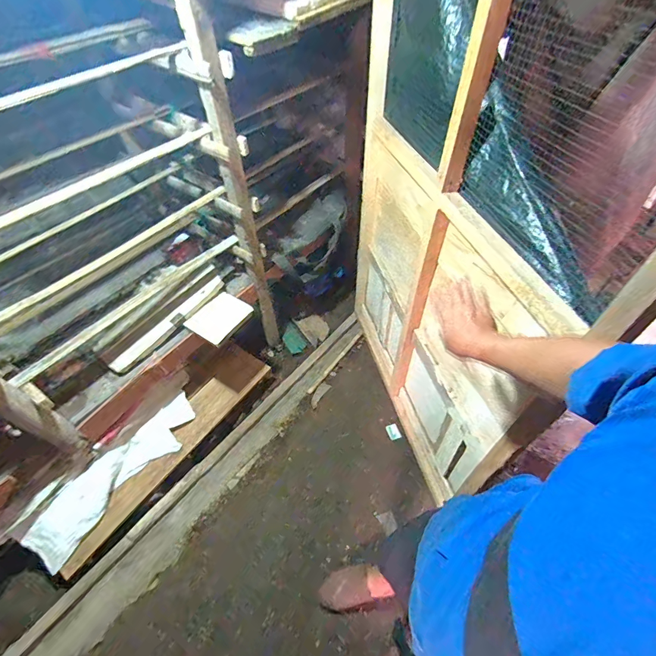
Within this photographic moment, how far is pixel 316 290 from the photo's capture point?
184.6cm

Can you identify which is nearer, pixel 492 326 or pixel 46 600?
pixel 492 326

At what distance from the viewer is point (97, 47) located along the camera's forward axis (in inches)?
40.36

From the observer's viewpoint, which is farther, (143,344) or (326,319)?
(326,319)

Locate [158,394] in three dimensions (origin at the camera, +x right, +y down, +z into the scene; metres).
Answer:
(-0.649, 0.254, 1.402)

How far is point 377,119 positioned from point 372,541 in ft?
4.640

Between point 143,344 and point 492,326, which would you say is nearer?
point 492,326

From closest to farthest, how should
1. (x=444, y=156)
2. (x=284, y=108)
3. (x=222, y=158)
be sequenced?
(x=444, y=156)
(x=222, y=158)
(x=284, y=108)

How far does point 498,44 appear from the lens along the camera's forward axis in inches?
25.27

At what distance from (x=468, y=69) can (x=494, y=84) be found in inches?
2.52

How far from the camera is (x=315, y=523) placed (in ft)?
4.386

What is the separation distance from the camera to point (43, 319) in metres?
1.273

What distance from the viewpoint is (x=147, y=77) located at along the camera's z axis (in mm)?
1165

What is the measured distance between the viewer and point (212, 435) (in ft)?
4.982

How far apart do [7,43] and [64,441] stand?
1.110 m

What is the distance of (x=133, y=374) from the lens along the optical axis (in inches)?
49.74

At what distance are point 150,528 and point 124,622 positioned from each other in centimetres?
26.6

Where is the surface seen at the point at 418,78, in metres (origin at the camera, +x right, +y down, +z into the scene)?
(0.239, -0.656, 0.962)

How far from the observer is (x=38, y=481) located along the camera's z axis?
1.145 meters

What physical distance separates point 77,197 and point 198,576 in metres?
1.453

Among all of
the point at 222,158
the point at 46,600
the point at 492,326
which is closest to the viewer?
the point at 492,326

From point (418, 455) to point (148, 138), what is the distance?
157.0cm

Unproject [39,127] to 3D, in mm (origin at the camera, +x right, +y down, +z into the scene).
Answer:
(-974, -676, 1235)
